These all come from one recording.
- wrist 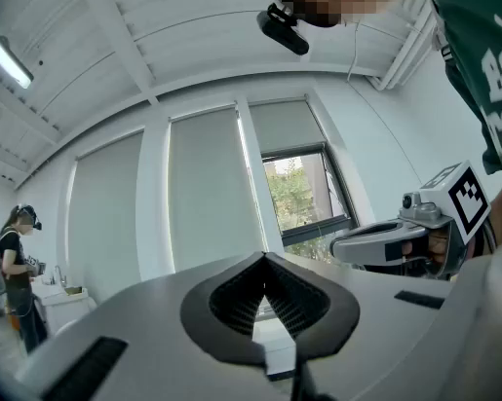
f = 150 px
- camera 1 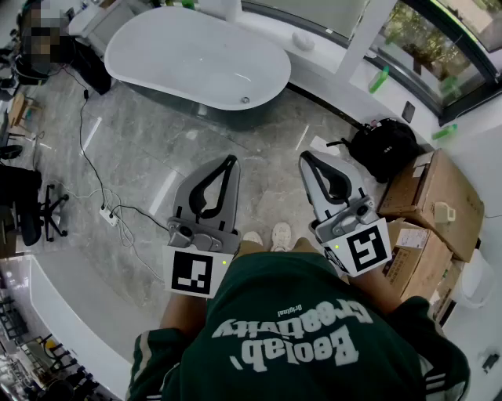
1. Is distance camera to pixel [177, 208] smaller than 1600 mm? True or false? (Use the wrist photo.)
True.
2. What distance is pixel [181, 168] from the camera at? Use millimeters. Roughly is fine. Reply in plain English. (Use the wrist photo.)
Around 1289 mm.
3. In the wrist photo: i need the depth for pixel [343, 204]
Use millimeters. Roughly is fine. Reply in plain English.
Pixel [343, 204] sits about 1198 mm away.
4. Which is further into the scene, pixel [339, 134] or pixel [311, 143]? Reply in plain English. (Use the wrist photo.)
Pixel [311, 143] is the farther one.
